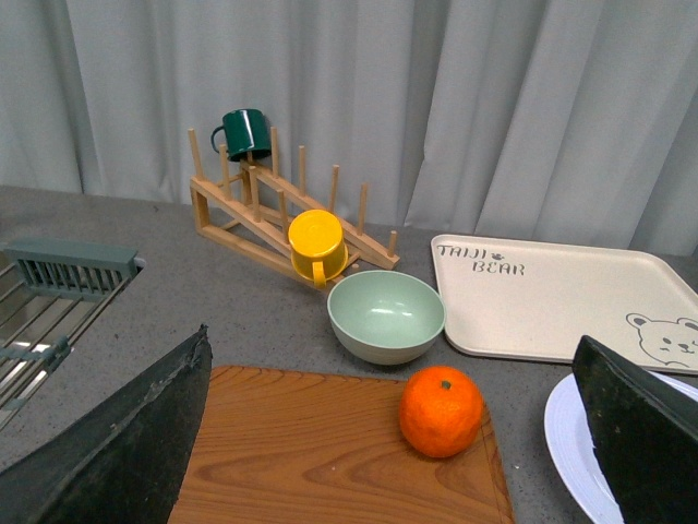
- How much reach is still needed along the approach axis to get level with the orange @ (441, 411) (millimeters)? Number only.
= 174
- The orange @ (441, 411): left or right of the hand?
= right
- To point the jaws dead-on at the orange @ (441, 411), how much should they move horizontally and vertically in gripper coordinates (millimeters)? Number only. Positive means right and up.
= (67, -216)
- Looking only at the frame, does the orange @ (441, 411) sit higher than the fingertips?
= no
